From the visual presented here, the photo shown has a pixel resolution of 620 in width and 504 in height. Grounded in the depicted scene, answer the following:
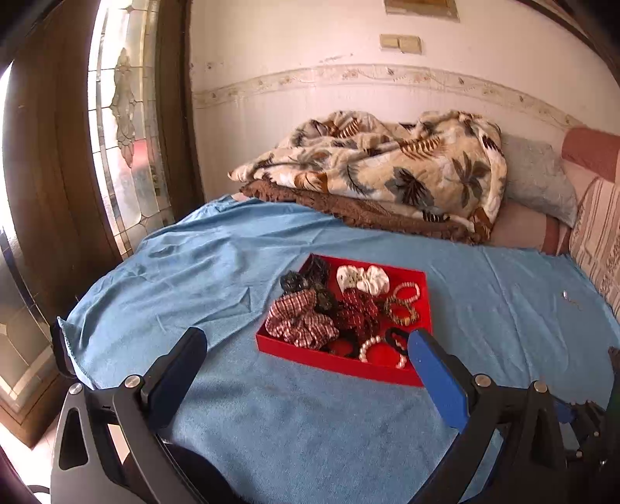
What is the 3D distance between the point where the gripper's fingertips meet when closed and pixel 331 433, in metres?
0.178

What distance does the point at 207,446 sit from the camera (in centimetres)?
19.2

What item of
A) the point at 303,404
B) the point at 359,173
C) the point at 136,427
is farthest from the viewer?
the point at 359,173

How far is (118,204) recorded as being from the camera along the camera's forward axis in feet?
2.483

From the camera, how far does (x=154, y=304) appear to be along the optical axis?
1.270 ft

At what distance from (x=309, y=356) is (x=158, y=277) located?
0.399m

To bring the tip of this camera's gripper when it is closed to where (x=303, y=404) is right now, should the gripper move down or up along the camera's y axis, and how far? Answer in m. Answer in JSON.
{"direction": "down", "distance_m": 0.136}

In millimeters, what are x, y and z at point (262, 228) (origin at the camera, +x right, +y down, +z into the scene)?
(-130, -90, 667)

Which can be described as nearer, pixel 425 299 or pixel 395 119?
pixel 425 299

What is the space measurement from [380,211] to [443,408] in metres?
0.665

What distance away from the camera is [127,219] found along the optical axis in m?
0.815

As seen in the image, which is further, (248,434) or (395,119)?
(395,119)

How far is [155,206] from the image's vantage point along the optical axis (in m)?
0.954

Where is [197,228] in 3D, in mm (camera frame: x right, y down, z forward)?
(-348, -100, 689)

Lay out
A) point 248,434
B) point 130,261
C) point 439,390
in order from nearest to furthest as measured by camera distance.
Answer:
point 439,390 → point 248,434 → point 130,261

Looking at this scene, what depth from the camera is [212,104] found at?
1005mm

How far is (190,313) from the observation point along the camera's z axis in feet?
1.225

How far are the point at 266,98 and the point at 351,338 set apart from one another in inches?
42.56

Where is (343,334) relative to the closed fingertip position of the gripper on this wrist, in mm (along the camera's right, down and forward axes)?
(52, 73, 203)

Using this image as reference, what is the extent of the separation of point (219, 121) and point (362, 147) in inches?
32.16

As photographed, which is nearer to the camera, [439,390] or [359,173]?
[439,390]

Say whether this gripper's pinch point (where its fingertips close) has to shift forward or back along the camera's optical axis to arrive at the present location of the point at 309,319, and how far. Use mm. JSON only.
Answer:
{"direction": "forward", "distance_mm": 177}

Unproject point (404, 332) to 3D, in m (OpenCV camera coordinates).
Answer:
(0.145, 0.109, 0.328)

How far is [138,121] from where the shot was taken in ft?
2.346

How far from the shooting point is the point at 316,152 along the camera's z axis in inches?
28.77

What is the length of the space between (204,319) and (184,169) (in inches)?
40.18

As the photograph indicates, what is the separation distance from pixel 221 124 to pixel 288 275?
1109 millimetres
